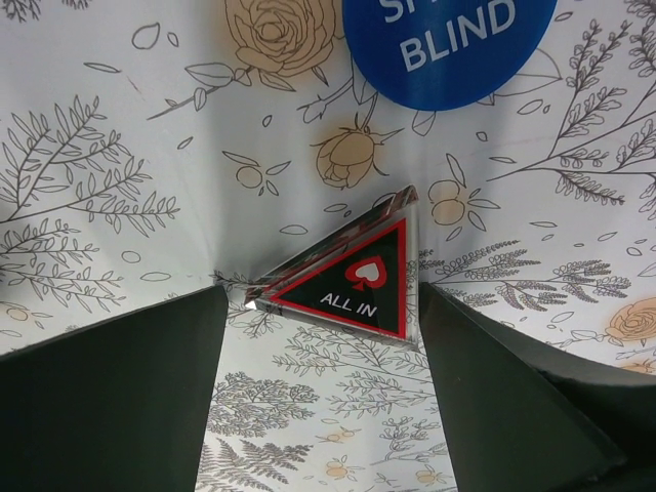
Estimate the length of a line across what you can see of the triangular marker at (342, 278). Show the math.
Real size ~ 3.6 cm
Edge pixels: (298, 278), (405, 278)
Apparent size = 405 - 298 = 107 px
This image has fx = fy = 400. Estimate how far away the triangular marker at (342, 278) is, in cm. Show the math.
Depth = focal length * real size / apparent size = 400 * 3.6 / 107 = 13.5 cm
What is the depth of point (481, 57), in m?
0.098
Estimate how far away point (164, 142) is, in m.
0.115
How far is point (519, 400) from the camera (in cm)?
7.3
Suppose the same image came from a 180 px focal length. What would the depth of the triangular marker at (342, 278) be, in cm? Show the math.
Depth = focal length * real size / apparent size = 180 * 3.6 / 107 = 6.1 cm
